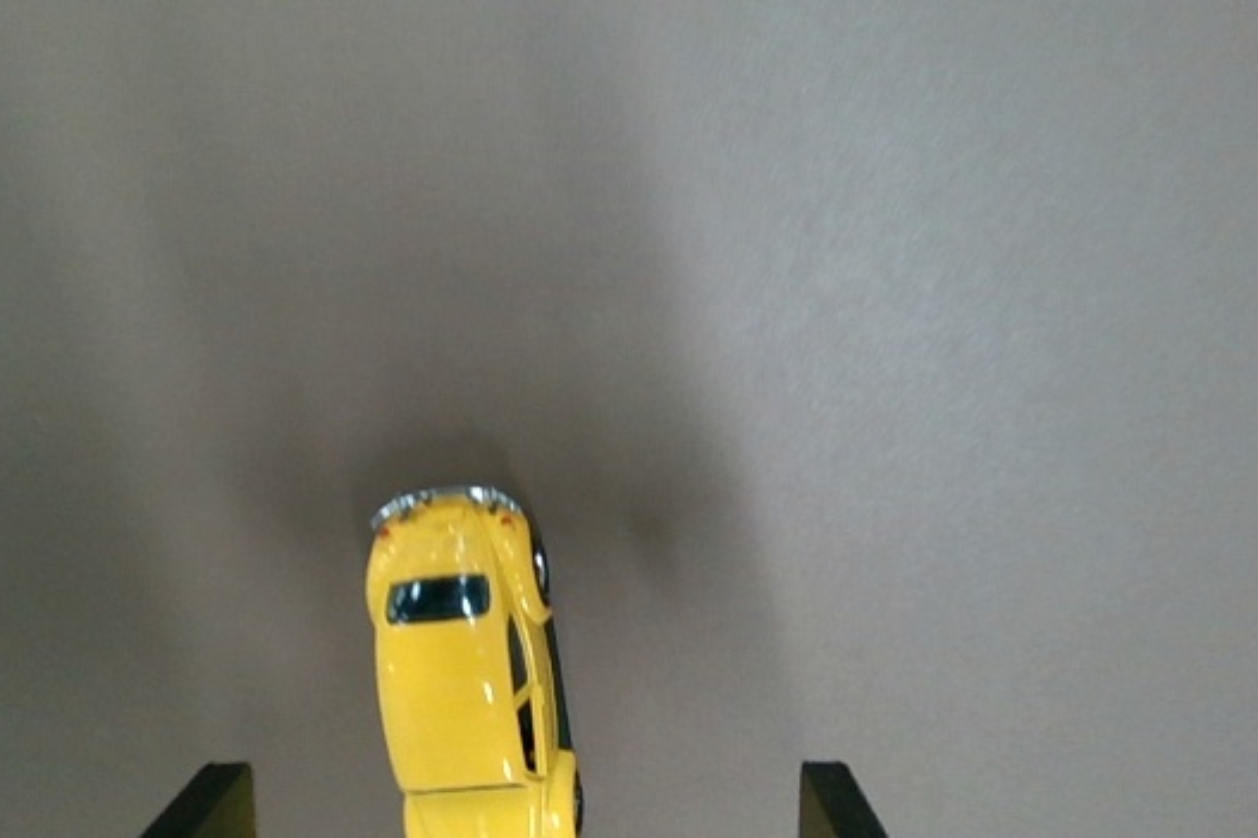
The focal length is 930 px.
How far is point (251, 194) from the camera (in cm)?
24.6
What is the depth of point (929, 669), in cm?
24.8
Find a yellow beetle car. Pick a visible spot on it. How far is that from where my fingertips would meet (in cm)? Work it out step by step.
Where the fingertips would meet: at (529, 780), depth ≈ 16.4 cm
Yellow beetle car: at (471, 684), depth ≈ 22.4 cm
Forward = object depth - fingertip depth = 22.4 - 16.4 = 6.0 cm
Right of the fingertips ≈ -1.8 cm
Down from the fingertips ≈ -0.1 cm
Total distance = √(forward² + right² + down²) = √(6.0² + (-1.8)² + (-0.1)²) = 6.3 cm
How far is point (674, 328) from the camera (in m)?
0.241
